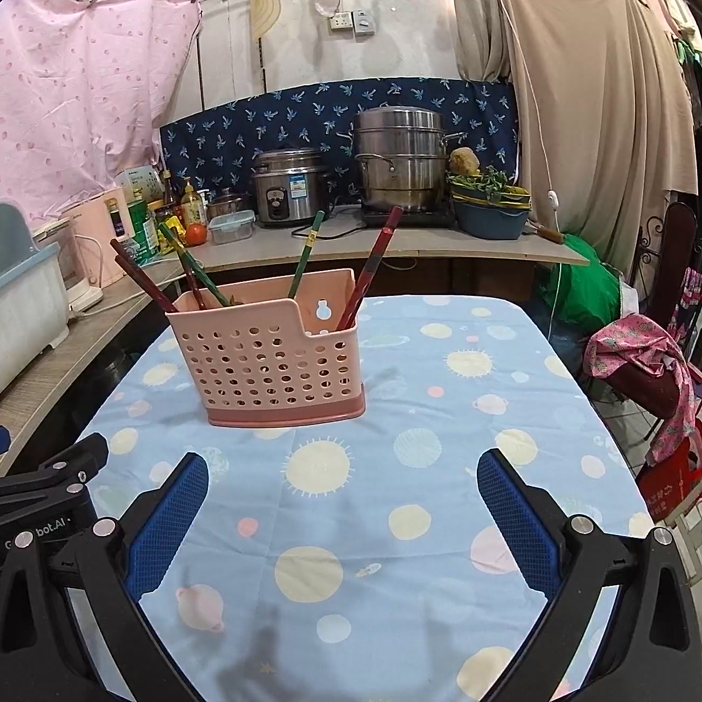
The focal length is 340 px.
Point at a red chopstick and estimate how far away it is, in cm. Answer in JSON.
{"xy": [369, 269], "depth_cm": 30.4}
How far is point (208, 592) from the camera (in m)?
0.21
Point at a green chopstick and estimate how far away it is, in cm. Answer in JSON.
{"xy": [306, 247], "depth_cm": 31.7}
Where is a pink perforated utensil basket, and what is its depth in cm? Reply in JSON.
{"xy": [267, 362], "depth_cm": 31.5}
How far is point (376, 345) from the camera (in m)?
0.47
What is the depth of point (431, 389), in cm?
38.1
